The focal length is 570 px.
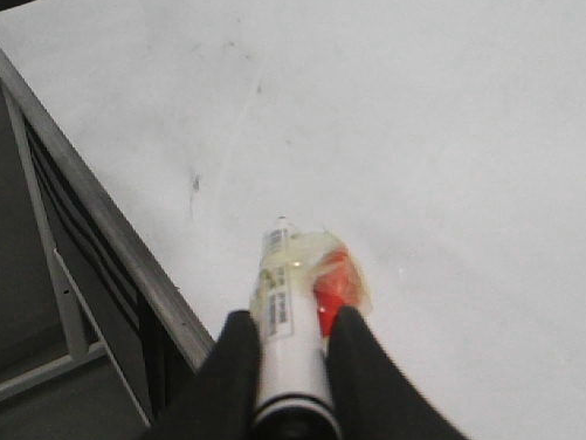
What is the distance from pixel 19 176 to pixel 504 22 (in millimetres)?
898

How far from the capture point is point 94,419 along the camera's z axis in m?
1.221

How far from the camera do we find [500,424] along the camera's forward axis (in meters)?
0.231

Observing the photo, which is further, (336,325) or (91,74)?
(91,74)

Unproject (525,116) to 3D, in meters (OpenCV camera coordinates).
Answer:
(0.105, -0.047, 0.256)

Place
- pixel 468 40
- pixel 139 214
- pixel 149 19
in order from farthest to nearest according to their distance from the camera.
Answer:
pixel 149 19
pixel 139 214
pixel 468 40

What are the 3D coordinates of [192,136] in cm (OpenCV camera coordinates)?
(-6.9, -5.8, 39.2)

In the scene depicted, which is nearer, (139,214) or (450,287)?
(450,287)

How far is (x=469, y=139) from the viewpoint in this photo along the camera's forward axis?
0.270 m

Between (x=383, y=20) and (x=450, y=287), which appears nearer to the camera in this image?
(x=450, y=287)

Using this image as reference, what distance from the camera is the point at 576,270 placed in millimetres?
228

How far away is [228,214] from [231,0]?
0.538 ft

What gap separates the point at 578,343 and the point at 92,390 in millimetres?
1229

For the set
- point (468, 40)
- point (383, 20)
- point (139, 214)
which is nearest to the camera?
point (468, 40)

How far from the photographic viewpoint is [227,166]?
363 mm

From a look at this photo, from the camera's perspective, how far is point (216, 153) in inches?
14.67

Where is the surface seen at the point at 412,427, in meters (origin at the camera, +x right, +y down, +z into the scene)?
(0.015, 0.026, 0.074)

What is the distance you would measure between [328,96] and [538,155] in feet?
0.413

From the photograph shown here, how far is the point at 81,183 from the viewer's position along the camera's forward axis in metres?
0.449

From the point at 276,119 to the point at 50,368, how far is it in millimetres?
1104

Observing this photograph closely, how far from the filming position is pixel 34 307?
1184mm

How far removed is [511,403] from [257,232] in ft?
0.531

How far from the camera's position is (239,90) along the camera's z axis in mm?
377
